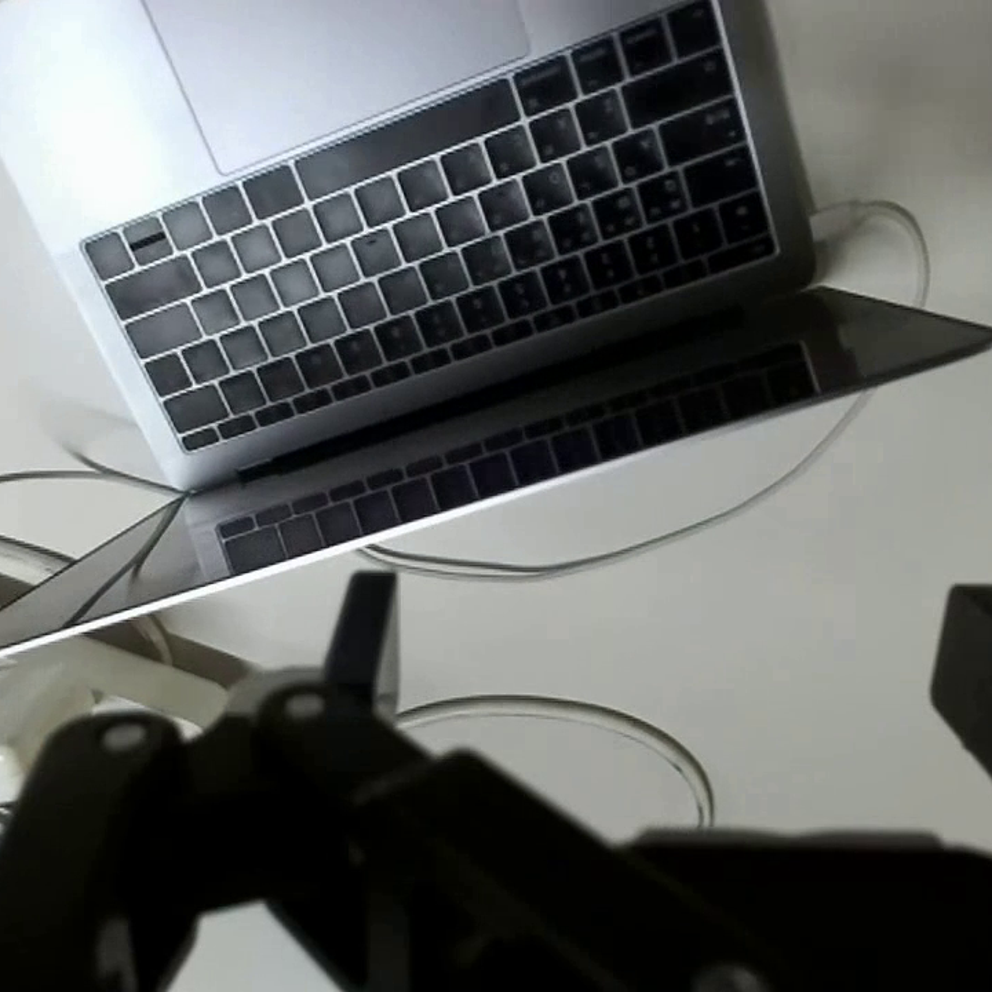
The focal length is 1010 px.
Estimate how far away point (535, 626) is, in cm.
50.7
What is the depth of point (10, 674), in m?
0.47
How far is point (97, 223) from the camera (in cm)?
43.2
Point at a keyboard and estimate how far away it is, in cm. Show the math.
Location: (551, 197)
Edge pixels: (136, 355), (743, 124)
Size in the image = sqrt((743 - 136)^2 + (355 - 124)^2) = 649 px
Actual size ≈ 27.6 cm
Depth = focal length * actual size / size in the image = 1010 * 27.6 / 649 = 43.0 cm
